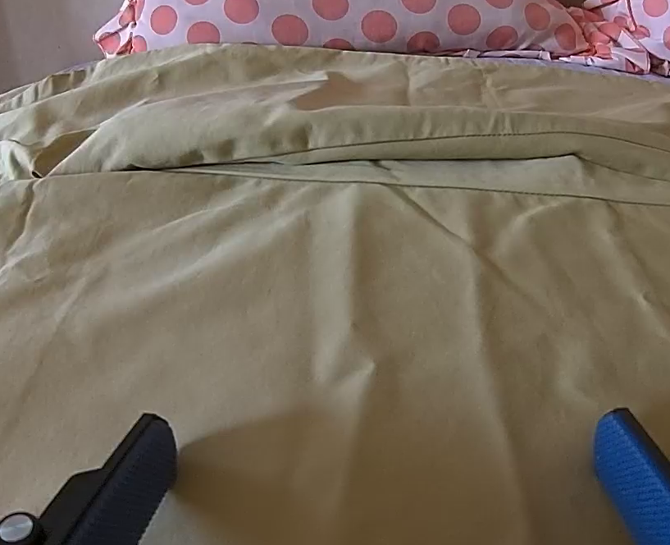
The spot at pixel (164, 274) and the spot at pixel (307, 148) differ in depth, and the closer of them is the spot at pixel (164, 274).
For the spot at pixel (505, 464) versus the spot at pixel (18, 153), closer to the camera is the spot at pixel (505, 464).
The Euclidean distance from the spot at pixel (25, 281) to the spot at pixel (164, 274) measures 6.1 cm.
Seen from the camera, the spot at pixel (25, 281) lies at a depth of 17.2 cm.
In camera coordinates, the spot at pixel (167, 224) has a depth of 20.4 cm.
